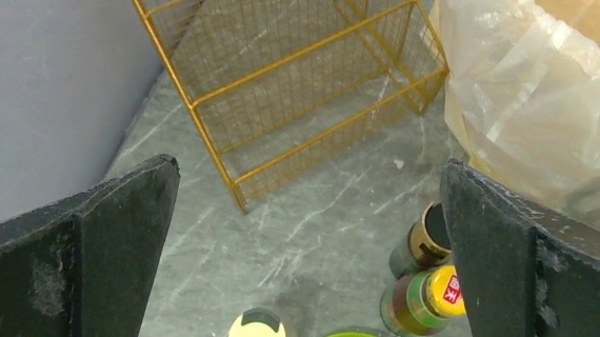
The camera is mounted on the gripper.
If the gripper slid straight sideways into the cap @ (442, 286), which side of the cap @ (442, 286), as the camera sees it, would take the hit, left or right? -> left
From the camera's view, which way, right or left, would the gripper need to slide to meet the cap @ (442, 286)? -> right
